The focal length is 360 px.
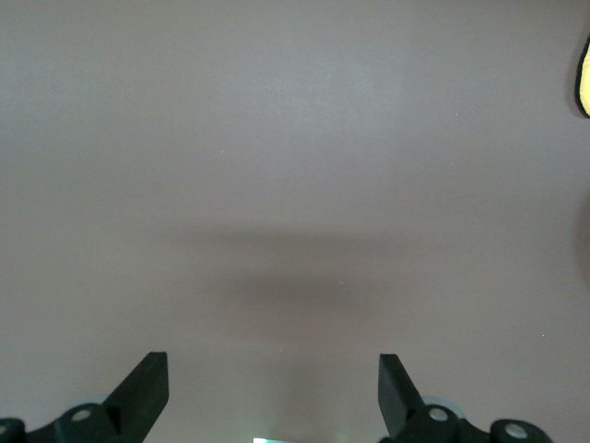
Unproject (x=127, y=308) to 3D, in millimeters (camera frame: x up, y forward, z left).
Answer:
(-148, 632, 303)

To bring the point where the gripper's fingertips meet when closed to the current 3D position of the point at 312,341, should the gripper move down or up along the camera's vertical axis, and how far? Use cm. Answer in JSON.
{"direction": "down", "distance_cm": 14.2}

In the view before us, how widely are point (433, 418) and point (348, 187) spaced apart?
1.596 ft

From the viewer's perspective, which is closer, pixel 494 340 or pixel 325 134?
pixel 325 134

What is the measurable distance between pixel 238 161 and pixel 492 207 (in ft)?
1.37

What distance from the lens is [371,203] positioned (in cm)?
57.7

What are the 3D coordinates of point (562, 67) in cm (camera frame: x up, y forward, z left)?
(23.6, 53.0, -39.6)

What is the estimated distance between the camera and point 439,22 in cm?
52.3

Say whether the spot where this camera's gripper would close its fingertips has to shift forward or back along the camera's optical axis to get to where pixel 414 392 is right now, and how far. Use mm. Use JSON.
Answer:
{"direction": "back", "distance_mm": 47}

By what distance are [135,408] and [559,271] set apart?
68.3 cm

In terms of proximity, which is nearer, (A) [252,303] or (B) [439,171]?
(B) [439,171]

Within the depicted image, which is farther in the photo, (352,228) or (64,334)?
(64,334)

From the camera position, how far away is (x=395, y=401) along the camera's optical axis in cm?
12.2

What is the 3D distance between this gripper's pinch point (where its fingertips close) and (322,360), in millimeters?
510

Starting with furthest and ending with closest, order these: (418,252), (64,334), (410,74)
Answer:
(64,334), (418,252), (410,74)

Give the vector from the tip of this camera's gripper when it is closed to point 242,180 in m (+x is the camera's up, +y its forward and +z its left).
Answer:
(0.135, 0.415, 0.079)

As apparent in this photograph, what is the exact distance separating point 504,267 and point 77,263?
2.398 feet

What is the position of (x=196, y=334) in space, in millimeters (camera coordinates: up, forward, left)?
(-195, 637, 181)

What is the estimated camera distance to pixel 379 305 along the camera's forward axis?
61.4 centimetres

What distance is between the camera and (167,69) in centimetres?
54.9

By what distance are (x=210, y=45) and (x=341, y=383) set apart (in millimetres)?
609

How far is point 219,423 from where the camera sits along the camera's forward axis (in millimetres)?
673

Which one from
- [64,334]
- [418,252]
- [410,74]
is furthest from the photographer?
[64,334]

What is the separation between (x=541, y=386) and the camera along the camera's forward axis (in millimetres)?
636

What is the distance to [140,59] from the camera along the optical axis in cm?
54.7

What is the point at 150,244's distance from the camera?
1.990 ft

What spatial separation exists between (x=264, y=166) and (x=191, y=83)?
0.17 metres
